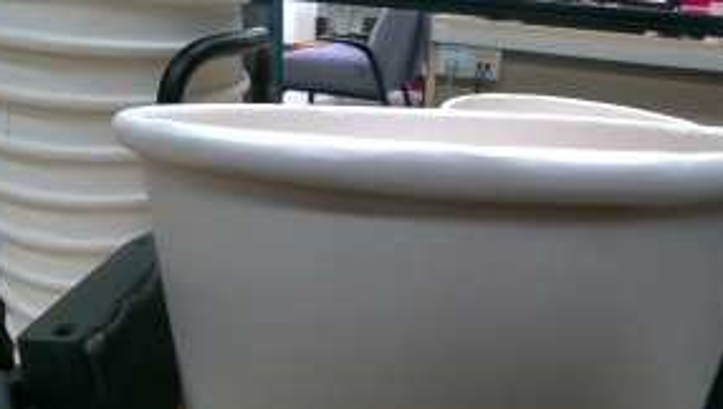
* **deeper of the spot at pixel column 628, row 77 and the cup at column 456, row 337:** spot at pixel column 628, row 77
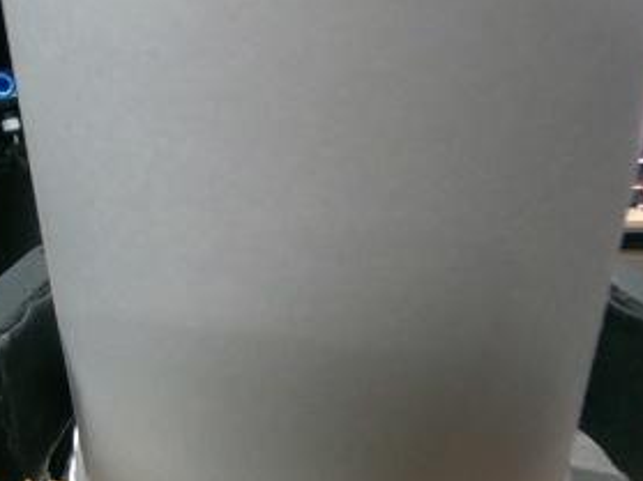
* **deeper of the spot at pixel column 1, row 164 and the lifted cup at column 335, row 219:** spot at pixel column 1, row 164
